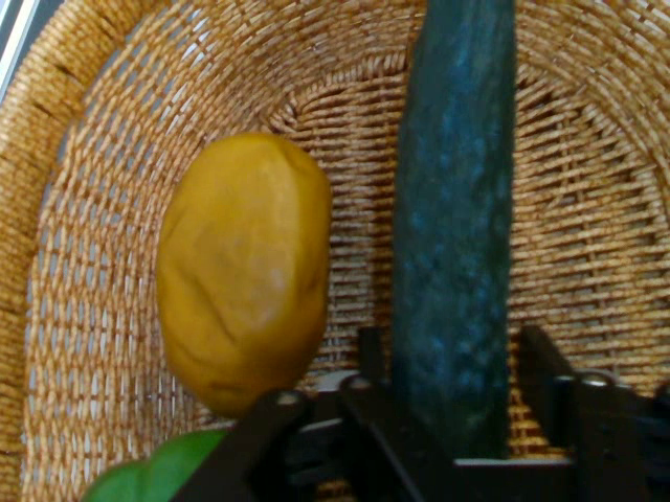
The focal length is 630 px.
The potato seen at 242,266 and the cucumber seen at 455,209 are 6.4 centimetres apart.
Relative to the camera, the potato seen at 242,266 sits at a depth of 18.4 centimetres.
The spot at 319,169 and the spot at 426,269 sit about 6.2 centimetres from each other.
